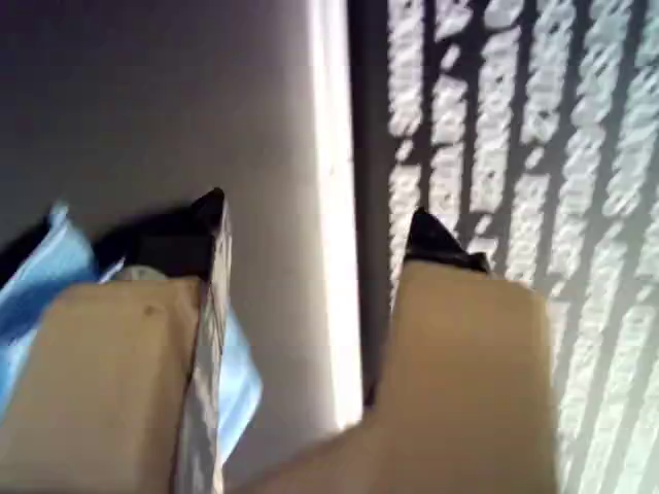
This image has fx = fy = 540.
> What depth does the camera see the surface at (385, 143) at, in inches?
23 in
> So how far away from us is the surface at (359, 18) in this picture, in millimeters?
514 mm
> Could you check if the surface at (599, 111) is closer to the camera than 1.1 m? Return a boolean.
true
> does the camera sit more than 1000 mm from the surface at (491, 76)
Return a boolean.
false
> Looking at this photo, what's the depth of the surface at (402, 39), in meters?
0.52 m
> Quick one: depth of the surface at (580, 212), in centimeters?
56 cm
